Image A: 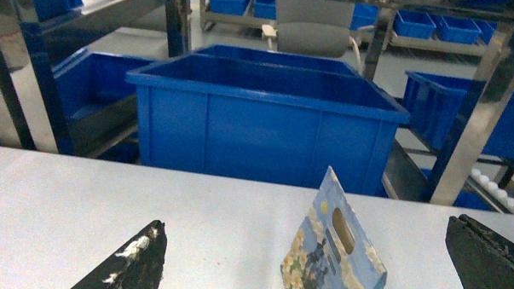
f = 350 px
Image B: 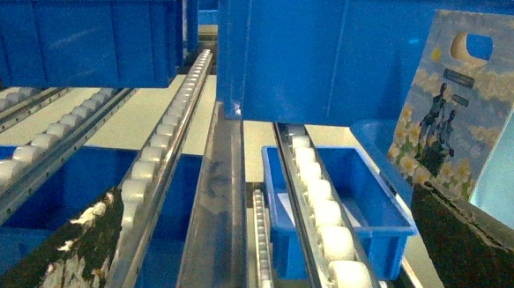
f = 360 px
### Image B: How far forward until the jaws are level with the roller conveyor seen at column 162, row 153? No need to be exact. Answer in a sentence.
Only counting the approach direction, the roller conveyor seen at column 162, row 153 is forward of the fingertip plane by 25 cm.

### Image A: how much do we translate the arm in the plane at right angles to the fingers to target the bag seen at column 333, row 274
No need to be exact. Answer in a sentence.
In the wrist camera view, aligning the jaws with the bag seen at column 333, row 274 takes a move of 4 cm to the right and 18 cm down.

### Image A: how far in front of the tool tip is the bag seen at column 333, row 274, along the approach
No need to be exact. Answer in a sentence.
The fingertips would draw even with the bag seen at column 333, row 274 after a forward move of 13 cm.

